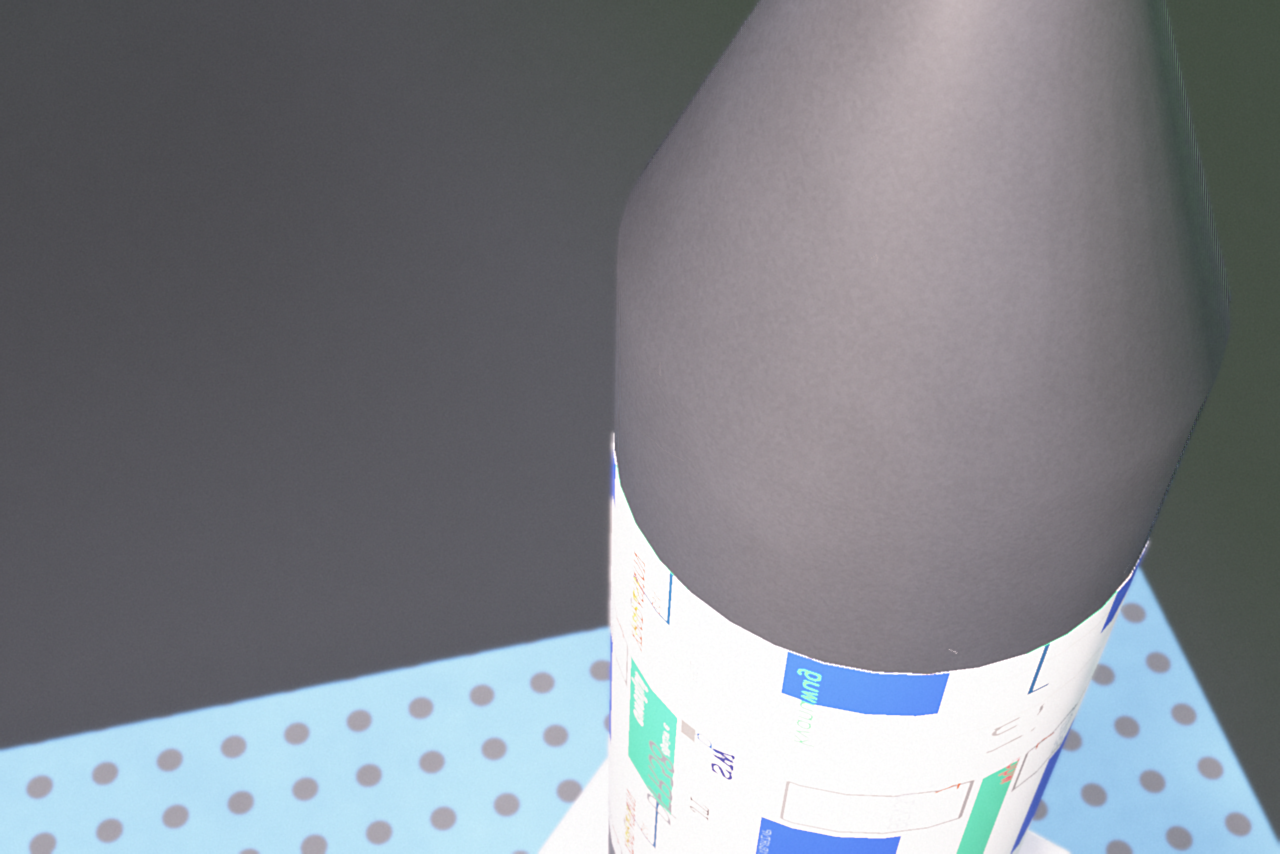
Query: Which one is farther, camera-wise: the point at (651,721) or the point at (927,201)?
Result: Looks like the point at (651,721).
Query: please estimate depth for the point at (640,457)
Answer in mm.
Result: Depth: 232 millimeters.
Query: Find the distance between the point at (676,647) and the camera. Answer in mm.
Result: 251 millimeters, roughly.
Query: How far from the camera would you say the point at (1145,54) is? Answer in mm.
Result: I'd estimate 186 millimeters.
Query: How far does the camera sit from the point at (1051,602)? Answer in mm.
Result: 225 millimeters, roughly.
